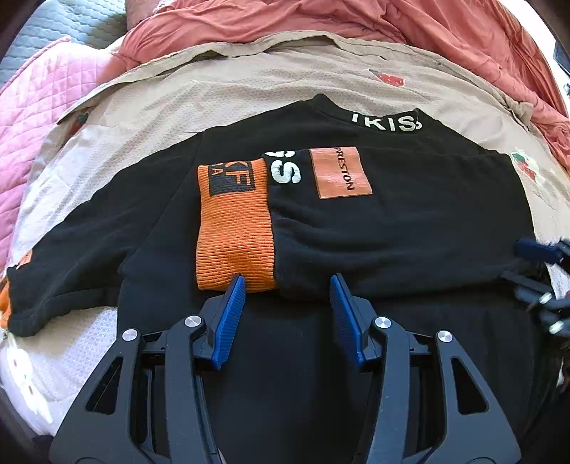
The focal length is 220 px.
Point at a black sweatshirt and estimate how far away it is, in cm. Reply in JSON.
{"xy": [409, 228], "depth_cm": 13.5}
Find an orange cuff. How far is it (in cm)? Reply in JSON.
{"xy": [233, 228], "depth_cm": 12.2}
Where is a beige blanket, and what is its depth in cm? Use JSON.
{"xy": [214, 90], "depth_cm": 23.3}
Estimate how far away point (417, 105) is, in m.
0.23
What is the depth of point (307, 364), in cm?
9.3
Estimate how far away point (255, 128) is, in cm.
18.5
